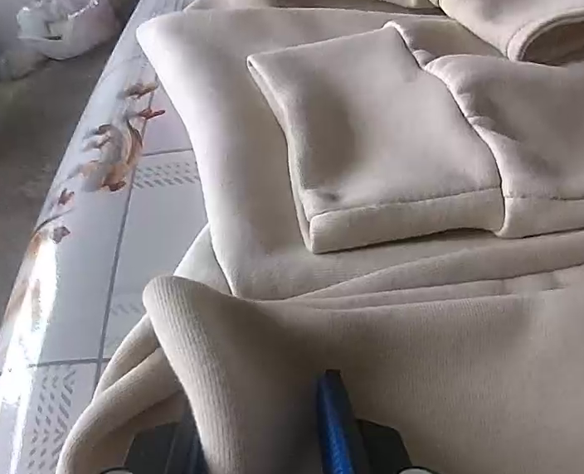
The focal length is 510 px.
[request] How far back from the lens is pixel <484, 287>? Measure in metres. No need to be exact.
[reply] Somewhere near 0.14 metres.
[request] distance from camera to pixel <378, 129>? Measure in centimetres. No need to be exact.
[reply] Its depth is about 18 centimetres.
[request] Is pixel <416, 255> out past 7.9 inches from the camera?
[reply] No.
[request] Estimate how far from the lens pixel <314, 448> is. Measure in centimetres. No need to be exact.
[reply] Somewhere near 11 centimetres.
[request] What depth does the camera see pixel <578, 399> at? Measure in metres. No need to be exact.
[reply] Its depth is about 0.11 metres.
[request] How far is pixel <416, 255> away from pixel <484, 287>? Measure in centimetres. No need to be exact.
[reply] Estimated: 2 centimetres.
